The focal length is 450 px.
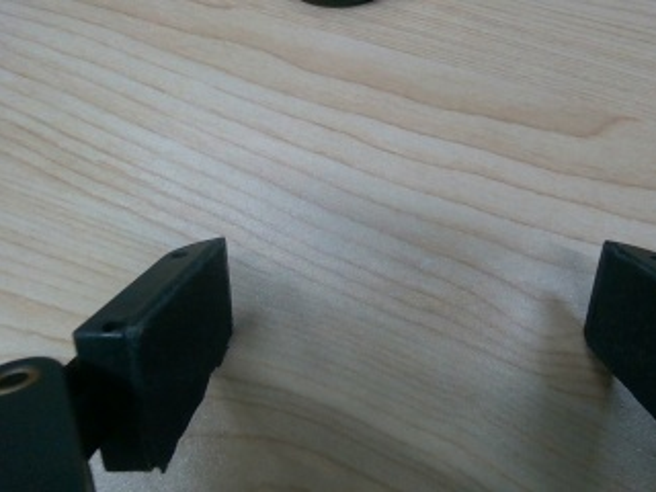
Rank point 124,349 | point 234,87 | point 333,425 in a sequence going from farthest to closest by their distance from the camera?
point 234,87 → point 333,425 → point 124,349

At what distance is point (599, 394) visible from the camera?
0.09 meters

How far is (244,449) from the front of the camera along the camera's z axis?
0.10 m

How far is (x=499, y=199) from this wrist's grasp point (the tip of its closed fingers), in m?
0.03

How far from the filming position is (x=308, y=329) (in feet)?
0.34

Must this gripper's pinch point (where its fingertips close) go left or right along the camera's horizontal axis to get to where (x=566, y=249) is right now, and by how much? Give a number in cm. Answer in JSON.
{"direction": "right", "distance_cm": 4.3}

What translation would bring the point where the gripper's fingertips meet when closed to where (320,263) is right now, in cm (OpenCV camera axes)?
(-2.0, -0.2, 0.1)

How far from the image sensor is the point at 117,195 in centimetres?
12.6

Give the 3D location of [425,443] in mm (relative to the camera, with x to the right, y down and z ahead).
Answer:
(21, 42, 94)

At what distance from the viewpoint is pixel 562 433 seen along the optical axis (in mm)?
92

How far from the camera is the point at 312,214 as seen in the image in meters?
0.12

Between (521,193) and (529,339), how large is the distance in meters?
0.04

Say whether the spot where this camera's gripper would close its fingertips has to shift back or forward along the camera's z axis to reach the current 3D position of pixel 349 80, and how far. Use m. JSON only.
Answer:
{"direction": "forward", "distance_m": 0.027}

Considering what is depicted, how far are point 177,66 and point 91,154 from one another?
40 mm

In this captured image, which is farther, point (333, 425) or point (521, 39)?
point (521, 39)

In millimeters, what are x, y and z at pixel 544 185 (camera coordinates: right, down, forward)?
(59, -16, 117)

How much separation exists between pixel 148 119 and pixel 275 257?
0.06m

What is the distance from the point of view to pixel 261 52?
14.7cm

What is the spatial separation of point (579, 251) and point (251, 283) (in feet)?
0.27

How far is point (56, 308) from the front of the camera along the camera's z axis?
0.372 ft

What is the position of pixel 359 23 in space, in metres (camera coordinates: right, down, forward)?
(0.011, -0.076, 0.150)

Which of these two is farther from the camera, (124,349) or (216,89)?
(216,89)

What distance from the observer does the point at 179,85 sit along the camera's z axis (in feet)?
0.47

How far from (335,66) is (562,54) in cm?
7.4

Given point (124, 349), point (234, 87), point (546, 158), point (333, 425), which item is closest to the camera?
point (124, 349)

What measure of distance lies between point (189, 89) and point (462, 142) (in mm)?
85
